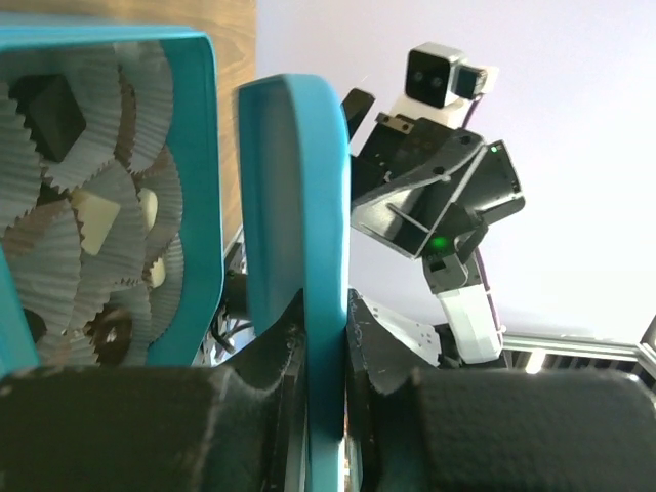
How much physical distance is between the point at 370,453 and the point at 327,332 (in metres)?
0.041

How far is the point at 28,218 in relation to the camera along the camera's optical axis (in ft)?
0.464

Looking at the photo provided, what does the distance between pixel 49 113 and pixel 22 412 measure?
0.168 meters

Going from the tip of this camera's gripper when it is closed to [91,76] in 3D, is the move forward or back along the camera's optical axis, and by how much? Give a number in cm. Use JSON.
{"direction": "forward", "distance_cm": 2.8}

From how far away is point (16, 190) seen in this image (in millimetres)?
136

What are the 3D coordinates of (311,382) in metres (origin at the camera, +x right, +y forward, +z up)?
(-0.005, 0.102, -0.034)

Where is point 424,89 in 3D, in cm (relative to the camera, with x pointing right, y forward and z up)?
(7.8, 33.3, 13.3)

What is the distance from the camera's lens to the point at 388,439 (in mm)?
53

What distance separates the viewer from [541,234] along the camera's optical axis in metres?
0.810

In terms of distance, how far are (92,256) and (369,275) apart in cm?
72.4

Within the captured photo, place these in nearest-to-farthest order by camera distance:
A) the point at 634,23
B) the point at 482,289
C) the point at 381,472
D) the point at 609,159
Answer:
the point at 381,472, the point at 482,289, the point at 634,23, the point at 609,159

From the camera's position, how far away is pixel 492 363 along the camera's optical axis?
1.755 feet

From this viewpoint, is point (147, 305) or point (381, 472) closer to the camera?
point (381, 472)

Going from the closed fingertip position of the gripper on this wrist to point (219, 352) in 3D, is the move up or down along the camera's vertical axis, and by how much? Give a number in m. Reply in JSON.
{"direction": "down", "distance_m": 0.117}

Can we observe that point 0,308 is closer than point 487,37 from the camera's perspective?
Yes

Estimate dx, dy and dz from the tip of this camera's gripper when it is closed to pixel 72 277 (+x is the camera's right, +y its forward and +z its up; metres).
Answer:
(-0.104, 0.013, 0.006)

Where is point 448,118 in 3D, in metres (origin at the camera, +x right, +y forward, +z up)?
(0.098, 0.334, 0.110)

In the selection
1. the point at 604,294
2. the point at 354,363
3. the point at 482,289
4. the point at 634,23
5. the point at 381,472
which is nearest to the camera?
the point at 381,472

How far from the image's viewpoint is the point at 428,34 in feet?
2.188

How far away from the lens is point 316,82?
0.102 m

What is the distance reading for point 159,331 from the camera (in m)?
0.266

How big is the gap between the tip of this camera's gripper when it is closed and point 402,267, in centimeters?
73.7

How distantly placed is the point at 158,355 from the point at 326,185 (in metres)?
0.208

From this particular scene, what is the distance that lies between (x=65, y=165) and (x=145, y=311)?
10.4 centimetres

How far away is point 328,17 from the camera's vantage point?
0.661 m

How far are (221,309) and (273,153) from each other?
361 millimetres

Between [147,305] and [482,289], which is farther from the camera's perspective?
[482,289]
